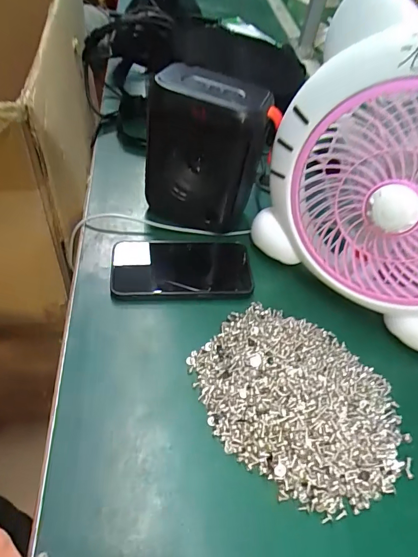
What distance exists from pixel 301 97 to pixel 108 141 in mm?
280

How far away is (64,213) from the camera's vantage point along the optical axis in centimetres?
41.2

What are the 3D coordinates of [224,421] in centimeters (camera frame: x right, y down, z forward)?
(1.3, 11.9, 31.6)

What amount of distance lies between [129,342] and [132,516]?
0.135m

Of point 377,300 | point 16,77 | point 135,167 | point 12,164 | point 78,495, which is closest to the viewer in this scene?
point 78,495

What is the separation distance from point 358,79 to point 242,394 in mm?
294

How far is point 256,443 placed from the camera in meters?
0.306

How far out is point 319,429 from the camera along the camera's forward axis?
0.309 meters

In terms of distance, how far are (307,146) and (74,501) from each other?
0.334m

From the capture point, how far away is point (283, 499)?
0.290 metres

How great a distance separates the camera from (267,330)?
36.9 centimetres

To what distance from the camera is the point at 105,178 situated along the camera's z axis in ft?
1.649

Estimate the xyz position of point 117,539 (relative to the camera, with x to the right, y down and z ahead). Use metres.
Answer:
(-0.063, 0.179, 0.262)

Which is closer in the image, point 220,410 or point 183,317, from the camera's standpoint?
point 220,410

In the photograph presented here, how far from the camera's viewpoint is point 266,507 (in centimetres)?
28.8

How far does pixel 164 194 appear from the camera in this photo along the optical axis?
421 mm

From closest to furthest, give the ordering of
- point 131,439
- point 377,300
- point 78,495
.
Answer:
point 78,495 → point 131,439 → point 377,300

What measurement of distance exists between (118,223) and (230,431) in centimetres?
25.0

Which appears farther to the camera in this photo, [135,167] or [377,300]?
[135,167]

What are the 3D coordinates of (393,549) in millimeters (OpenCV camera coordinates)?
(136, 200, 282)

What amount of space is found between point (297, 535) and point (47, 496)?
18.1 cm

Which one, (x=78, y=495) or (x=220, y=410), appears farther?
(x=220, y=410)

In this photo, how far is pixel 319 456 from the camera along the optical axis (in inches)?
11.74
